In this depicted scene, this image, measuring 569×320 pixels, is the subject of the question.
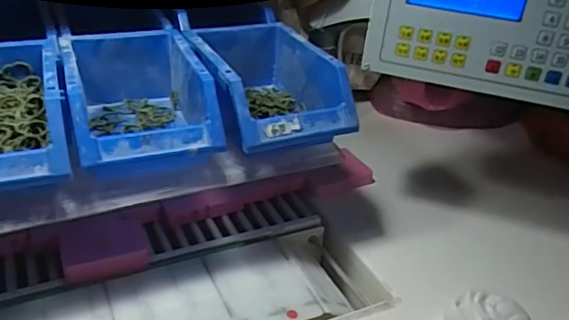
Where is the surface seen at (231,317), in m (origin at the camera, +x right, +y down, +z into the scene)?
(-0.047, 0.140, 0.473)

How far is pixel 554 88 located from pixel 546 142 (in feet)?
1.061

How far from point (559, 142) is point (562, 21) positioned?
1.158 feet

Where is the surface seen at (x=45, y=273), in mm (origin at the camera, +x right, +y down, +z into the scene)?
(-232, 110, 518)

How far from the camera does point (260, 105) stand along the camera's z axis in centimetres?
55.7

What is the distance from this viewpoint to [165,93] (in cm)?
60.1

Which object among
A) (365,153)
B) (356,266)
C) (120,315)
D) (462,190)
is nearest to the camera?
(120,315)

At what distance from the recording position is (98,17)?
0.666 meters

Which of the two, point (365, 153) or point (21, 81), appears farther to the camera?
point (365, 153)

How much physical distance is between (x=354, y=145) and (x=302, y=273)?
32.0 centimetres

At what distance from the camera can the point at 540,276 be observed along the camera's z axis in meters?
0.578

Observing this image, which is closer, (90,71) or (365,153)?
(90,71)

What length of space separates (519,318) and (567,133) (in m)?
0.416

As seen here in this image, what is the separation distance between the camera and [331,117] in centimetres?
51.7

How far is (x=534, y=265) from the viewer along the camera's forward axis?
23.14 inches

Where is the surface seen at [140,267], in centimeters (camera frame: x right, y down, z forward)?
(-14.0, 10.5, 52.1)

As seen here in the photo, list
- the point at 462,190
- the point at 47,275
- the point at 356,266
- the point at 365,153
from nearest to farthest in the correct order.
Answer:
the point at 47,275, the point at 356,266, the point at 462,190, the point at 365,153

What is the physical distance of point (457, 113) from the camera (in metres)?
0.820

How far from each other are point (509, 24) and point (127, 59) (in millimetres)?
385

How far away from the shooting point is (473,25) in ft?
1.659

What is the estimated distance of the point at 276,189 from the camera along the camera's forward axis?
25.49 inches

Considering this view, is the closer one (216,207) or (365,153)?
(216,207)

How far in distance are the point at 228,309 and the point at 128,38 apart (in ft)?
0.983
